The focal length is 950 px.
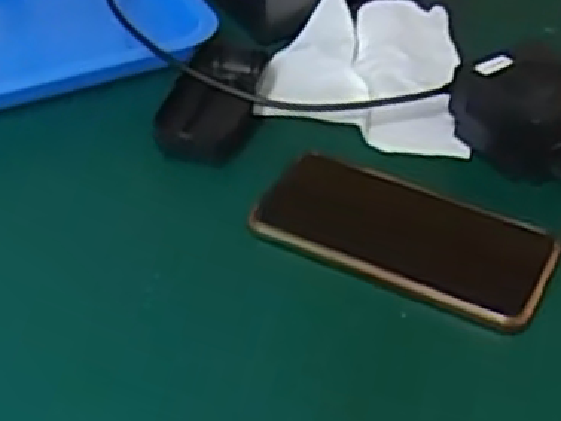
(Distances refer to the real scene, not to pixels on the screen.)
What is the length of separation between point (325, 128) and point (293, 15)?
0.135 meters

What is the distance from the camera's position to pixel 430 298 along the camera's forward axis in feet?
1.669

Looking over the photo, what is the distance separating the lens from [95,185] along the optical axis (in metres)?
0.632

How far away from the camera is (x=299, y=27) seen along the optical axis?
726 millimetres

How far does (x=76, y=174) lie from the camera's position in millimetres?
631

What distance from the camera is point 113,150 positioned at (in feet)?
2.100

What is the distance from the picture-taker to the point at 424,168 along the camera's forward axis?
23.87 inches

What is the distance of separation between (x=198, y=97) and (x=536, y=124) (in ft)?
0.689

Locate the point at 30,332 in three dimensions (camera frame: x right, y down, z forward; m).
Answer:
(-0.152, 0.074, 0.593)

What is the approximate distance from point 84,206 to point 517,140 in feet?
0.924

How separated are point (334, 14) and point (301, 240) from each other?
0.236 meters

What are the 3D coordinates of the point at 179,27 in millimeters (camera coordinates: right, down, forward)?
(-76, -137, 705)

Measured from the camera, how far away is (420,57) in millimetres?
692

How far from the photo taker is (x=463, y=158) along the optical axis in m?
0.614

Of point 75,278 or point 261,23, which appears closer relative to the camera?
point 75,278

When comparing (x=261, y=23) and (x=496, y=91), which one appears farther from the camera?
(x=261, y=23)

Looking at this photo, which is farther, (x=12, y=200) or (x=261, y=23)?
(x=261, y=23)

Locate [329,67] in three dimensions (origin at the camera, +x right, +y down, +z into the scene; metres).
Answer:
(0.035, -0.101, 0.667)

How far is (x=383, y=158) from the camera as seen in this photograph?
2.004 ft

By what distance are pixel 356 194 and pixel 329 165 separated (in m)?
0.027

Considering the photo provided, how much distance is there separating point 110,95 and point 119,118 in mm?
16
